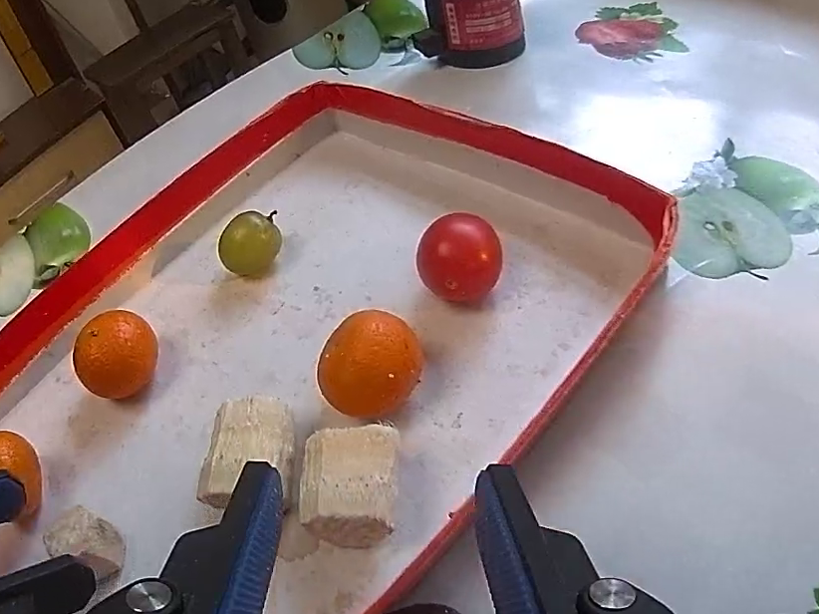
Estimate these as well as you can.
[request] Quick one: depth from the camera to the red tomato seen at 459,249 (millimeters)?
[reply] about 211 millimeters
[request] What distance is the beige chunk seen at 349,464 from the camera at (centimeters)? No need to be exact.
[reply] about 17 centimeters
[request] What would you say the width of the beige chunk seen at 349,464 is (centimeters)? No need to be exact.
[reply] about 3 centimeters
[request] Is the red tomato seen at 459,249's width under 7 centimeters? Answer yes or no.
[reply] yes
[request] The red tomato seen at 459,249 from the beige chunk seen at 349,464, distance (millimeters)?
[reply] about 86 millimeters
